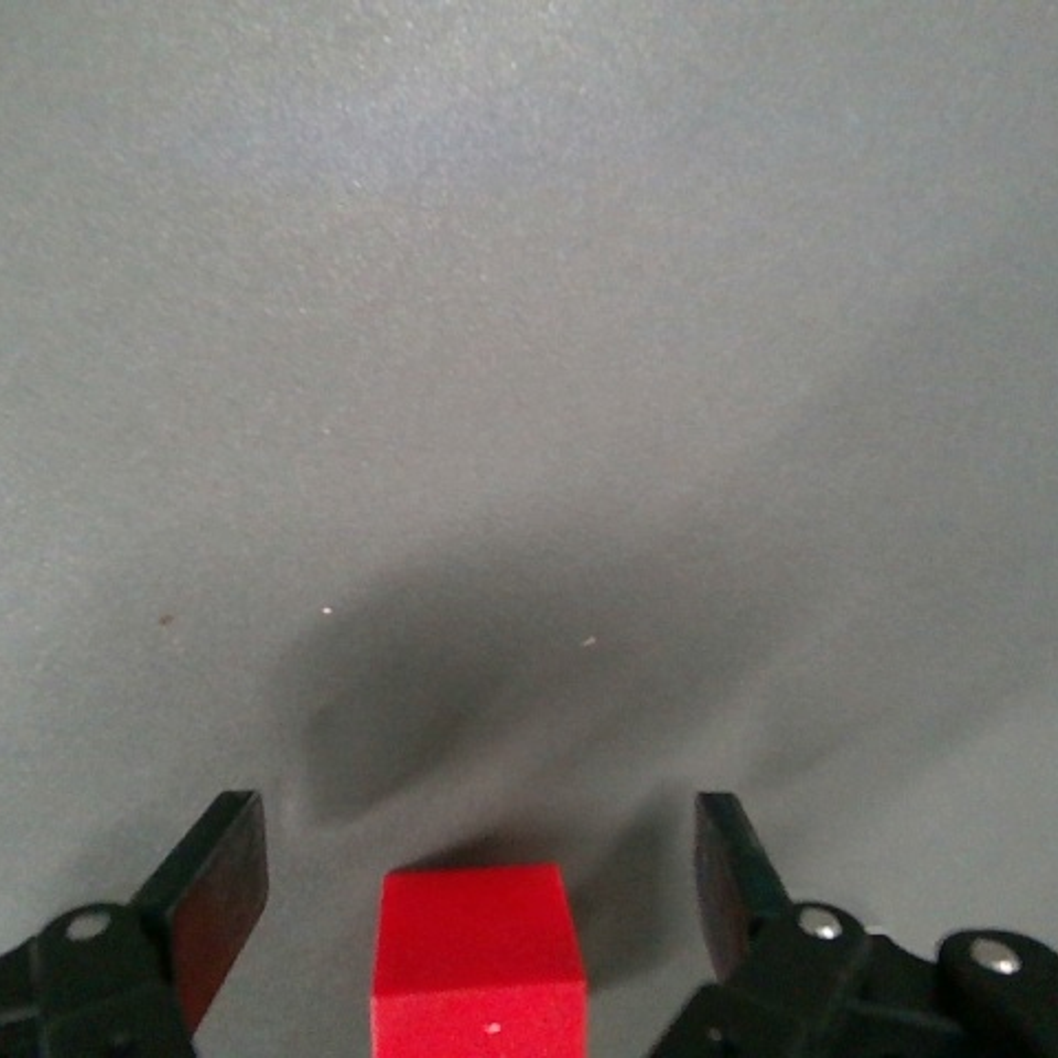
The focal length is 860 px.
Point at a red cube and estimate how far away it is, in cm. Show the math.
Pixel: (483, 959)
Edges: (375, 961), (583, 961)
Size in pixels = 583 − 375 = 208 px
Actual size ≈ 3.3 cm
Distance = focal length × actual size / size in pixels = 860 × 3.3 / 208 = 13.6 cm
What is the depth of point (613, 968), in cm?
16.7
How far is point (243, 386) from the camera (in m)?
0.143
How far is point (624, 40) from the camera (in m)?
0.138
